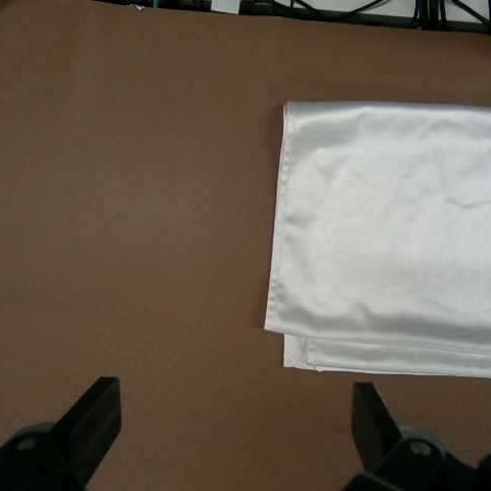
1. Which way must you shift to be aligned with the cloth at (430, 222): left or right?
Right.
2. Forward distance along the tool axis, fingertips to the cloth at (430, 222)?
Approx. 14.7 inches.
3. State the up/down offset of the cloth at (430, 222) from the gripper's pointing line in the gripper's frame.
Up by 2.6 inches.
